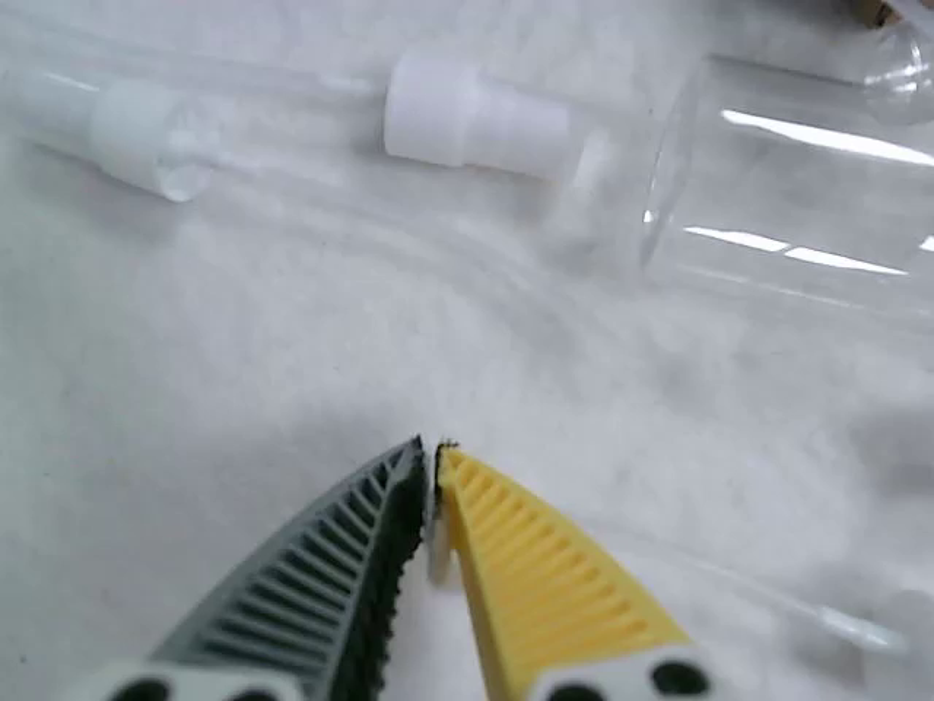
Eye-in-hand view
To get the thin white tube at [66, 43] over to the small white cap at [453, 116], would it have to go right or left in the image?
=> right
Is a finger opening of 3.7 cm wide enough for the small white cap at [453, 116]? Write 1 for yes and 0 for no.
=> 1
